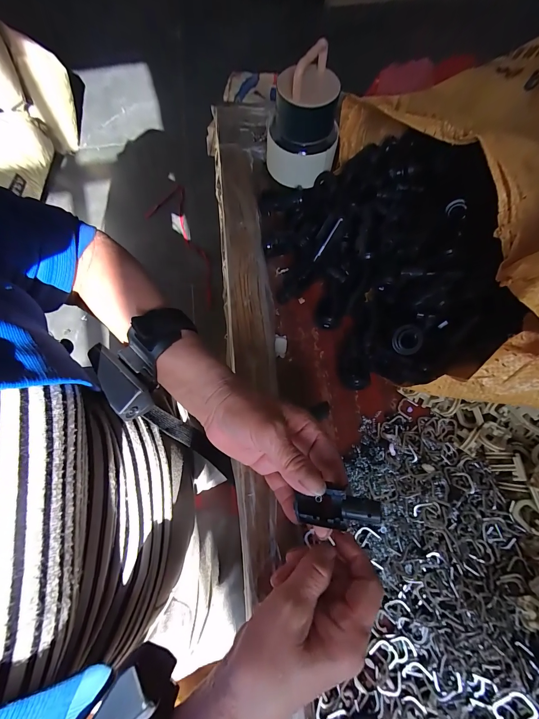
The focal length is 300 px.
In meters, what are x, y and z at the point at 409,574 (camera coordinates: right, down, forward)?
(0.112, 0.171, 0.239)

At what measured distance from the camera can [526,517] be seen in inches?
9.79

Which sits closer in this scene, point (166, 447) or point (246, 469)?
point (246, 469)

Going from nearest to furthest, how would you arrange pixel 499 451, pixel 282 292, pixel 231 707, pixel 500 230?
pixel 231 707
pixel 500 230
pixel 499 451
pixel 282 292

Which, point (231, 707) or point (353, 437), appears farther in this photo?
point (353, 437)

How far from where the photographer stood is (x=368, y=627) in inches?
6.91

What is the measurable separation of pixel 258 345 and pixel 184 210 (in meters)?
1.36

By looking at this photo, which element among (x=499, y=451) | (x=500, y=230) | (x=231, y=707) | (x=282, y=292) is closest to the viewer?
(x=231, y=707)

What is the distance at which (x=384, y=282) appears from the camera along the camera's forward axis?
11.75 inches

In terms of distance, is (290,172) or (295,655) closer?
(295,655)

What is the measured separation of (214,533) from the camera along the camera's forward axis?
1.250 feet

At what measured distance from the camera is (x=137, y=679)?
0.18 m

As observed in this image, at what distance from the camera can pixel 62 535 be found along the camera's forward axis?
6.67 inches

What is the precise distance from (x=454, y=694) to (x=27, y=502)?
1.047ft

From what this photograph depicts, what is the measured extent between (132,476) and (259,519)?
0.12 m

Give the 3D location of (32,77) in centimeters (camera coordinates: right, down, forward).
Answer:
(-102.6, -122.1, 129.3)

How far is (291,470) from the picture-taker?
0.626 feet

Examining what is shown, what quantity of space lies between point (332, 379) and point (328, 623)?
19.0 centimetres

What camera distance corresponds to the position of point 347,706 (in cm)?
22.3

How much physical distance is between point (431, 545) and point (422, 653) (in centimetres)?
7.9

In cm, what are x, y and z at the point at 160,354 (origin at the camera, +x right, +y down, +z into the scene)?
(-8.6, -0.4, 23.7)

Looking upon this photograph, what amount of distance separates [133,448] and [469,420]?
0.32 m

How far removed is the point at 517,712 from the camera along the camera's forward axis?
208 mm
